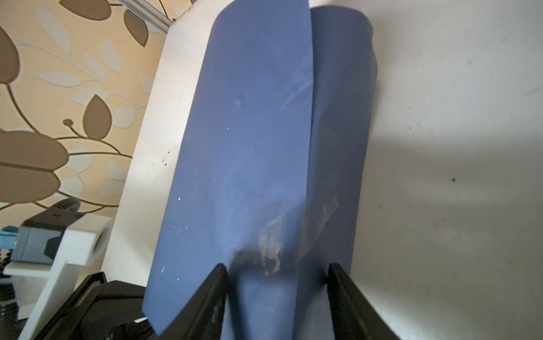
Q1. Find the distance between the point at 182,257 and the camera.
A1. about 0.125 metres

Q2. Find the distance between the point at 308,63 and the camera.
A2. about 0.094 metres

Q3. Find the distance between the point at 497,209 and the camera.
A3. about 0.095 metres

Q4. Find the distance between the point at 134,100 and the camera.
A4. about 0.578 metres

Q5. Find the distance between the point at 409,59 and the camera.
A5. about 0.133 metres

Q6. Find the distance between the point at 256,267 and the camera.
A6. about 0.088 metres

